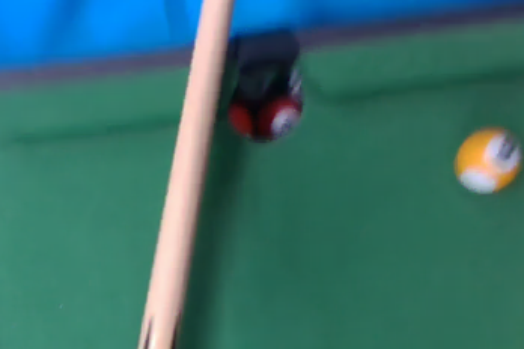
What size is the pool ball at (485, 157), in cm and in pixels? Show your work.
Real size: about 2.5 cm
Edges: (467, 139), (509, 182)
Size in pixels = sqrt((509 - 467)^2 + (182 - 139)^2) = 60 px
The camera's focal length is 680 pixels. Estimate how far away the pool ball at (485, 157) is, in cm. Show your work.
Depth = focal length * real size / size in pixels = 680 * 2.5 / 60 = 28.3 cm
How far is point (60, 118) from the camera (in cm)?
28.1
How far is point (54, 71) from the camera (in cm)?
27.8
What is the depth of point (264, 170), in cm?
30.7
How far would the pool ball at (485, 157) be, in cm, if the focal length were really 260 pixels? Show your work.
Depth = focal length * real size / size in pixels = 260 * 2.5 / 60 = 10.8 cm
